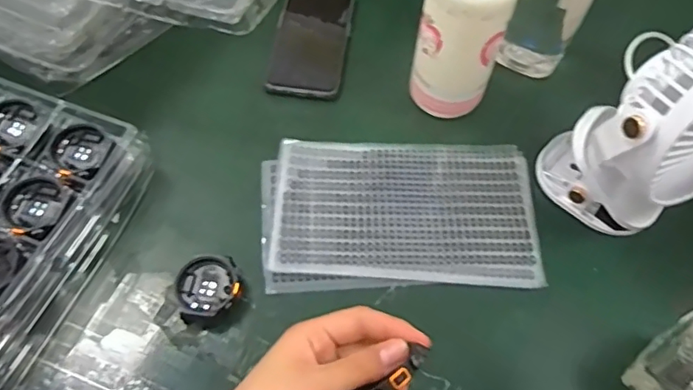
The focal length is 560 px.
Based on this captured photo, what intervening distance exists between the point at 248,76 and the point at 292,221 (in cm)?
17.8

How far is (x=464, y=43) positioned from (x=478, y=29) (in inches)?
0.88

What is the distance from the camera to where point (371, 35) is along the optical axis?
2.015ft

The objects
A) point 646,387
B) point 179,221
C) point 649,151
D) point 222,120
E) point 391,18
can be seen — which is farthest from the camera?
point 391,18

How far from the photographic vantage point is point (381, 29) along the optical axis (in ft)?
2.030

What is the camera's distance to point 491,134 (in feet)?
1.813

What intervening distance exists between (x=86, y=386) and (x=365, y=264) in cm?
22.9

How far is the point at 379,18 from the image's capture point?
628 mm

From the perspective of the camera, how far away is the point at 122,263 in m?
0.464

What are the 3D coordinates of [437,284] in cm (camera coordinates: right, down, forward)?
(7.5, 7.3, 46.3)

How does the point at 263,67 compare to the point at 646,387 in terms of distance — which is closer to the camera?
the point at 646,387

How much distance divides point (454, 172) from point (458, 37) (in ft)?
0.399

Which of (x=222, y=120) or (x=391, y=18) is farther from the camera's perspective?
(x=391, y=18)

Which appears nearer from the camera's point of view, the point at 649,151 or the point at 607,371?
the point at 649,151

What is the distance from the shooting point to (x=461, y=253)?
47.8 centimetres

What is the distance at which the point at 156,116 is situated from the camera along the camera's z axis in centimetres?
53.3

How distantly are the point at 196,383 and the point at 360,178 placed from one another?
0.721ft

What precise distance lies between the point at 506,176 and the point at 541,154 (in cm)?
4.7

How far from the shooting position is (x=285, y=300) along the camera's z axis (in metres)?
0.451

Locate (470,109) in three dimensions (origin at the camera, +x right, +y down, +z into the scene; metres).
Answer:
(0.124, -0.085, 0.561)

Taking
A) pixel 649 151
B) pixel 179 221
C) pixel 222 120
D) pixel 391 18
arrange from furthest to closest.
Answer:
pixel 391 18, pixel 222 120, pixel 179 221, pixel 649 151

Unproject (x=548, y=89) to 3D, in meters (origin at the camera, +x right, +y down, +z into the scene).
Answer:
(0.210, -0.110, 0.585)

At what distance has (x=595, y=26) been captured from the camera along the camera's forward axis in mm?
649
